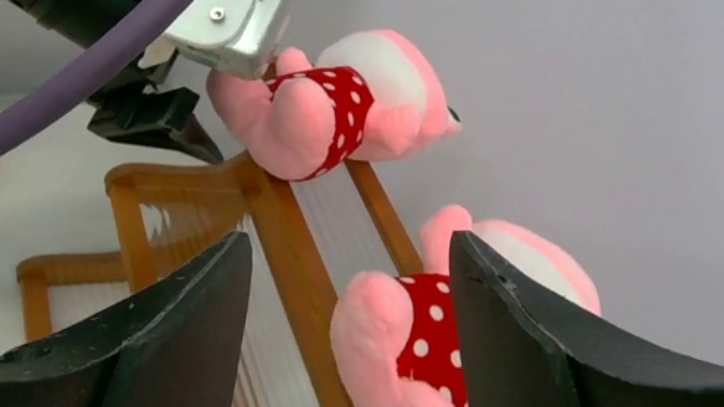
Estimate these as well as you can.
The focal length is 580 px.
The fingertips would draw even with the pink stuffed toy near (369, 102) after a forward move of 196 millimetres.
Taken left-right from the claw, the pink stuffed toy near (369, 102) is located 8 millimetres to the right.
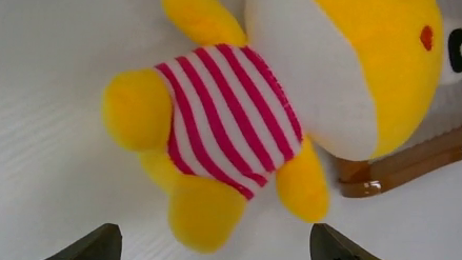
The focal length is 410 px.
The fingertips would draw even with the yellow toy near (341, 57) after a forward move of 83 millimetres.
Taken left-right from the claw, the yellow toy near (341, 57) is located 58 millimetres to the right.
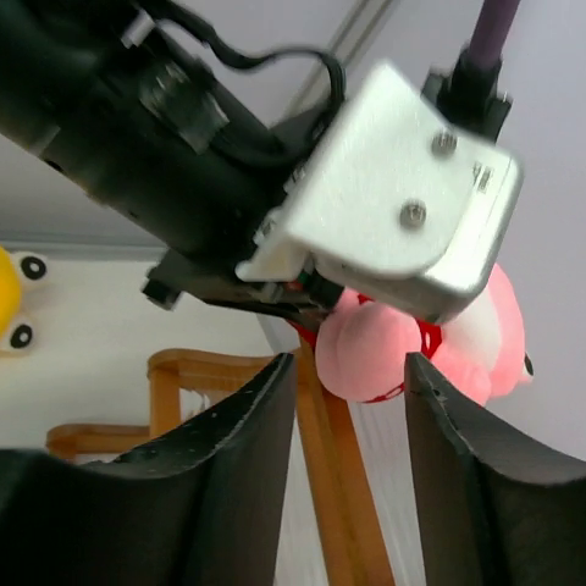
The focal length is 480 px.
The fingertips would draw even with the yellow toy near (1, 275) after a forward move of 199 millimetres.
Taken left-right from the claw, the pink stuffed toy near (365, 341) is located 6 millimetres to the right.
